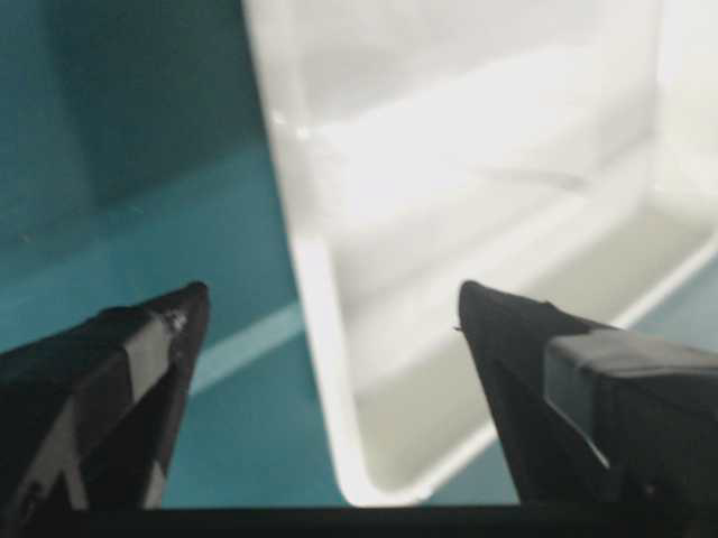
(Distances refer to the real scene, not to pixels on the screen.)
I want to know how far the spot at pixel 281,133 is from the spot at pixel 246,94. ~1.6 cm
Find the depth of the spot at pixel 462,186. ~29.3 cm
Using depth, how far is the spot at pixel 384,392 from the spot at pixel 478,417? ~4.4 cm
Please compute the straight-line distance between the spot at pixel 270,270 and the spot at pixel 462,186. ~9.6 cm
